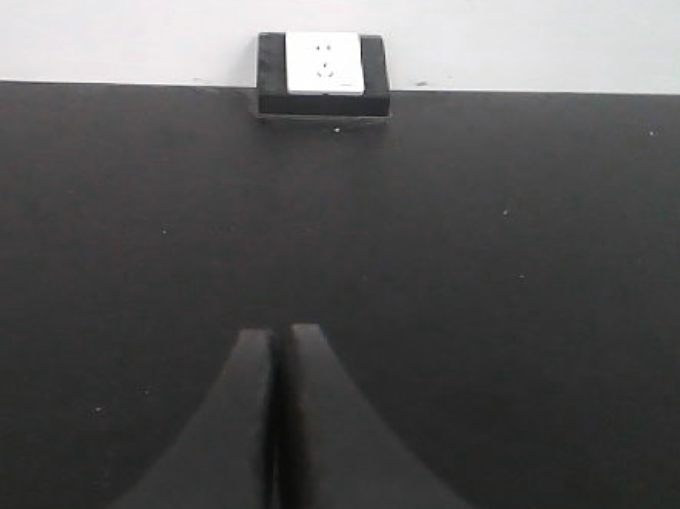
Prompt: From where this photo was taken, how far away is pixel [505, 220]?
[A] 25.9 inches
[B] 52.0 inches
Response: A

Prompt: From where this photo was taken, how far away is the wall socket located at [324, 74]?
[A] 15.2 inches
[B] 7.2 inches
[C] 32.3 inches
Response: C

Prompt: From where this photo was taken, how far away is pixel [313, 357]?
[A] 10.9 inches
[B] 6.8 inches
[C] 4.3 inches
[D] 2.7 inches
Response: C

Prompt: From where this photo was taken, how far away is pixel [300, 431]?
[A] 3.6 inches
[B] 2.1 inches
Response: A

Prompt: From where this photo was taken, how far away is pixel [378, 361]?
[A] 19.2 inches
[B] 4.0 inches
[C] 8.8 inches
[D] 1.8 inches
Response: A

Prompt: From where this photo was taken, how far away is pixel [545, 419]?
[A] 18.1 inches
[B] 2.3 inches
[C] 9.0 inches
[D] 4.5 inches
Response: A

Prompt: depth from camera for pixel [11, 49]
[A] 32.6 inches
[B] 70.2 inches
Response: A

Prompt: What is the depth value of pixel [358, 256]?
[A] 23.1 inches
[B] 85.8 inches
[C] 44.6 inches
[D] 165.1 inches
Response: A

